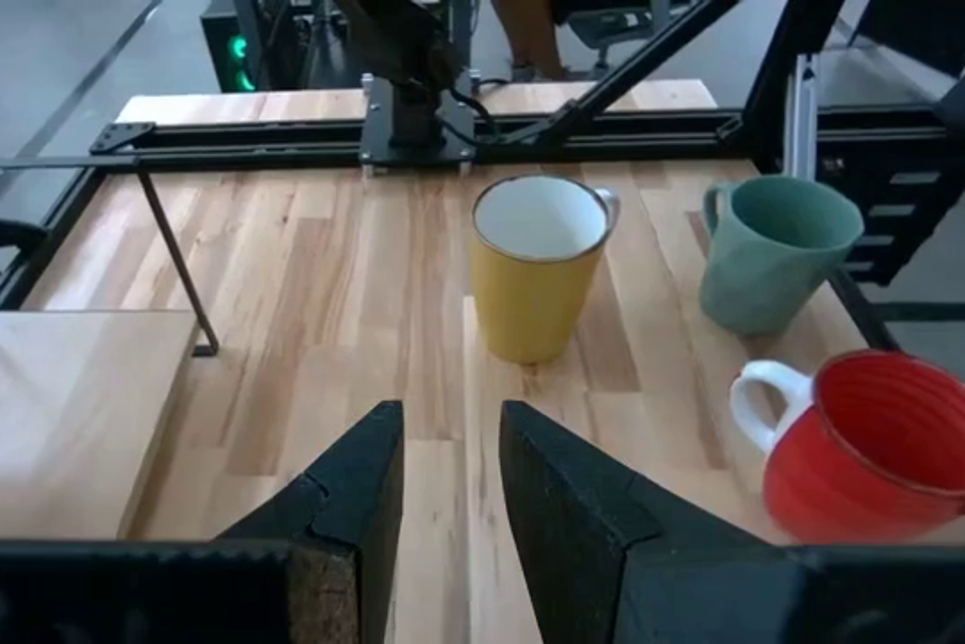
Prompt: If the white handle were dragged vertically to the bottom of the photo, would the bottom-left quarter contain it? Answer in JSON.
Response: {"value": "no"}

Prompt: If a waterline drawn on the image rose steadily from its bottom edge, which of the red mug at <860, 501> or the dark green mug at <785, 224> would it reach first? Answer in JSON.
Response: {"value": "the red mug"}

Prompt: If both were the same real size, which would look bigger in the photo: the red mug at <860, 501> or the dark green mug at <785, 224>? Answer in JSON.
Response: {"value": "the red mug"}

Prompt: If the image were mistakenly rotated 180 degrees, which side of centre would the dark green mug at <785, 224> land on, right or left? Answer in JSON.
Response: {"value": "left"}

